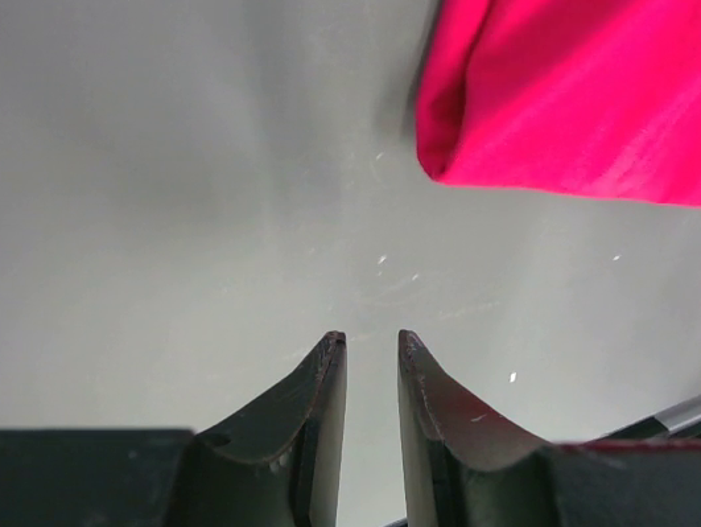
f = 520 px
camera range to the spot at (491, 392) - 30.6cm.
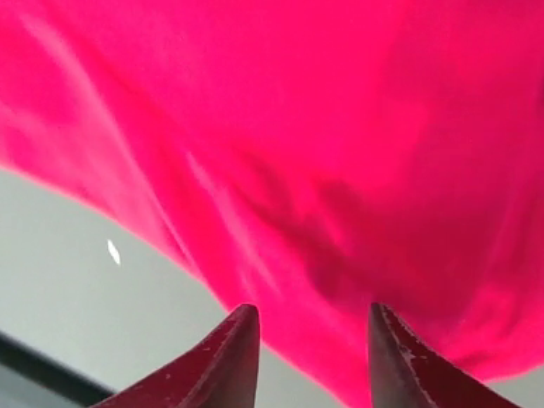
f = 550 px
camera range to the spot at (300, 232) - 16.6cm.
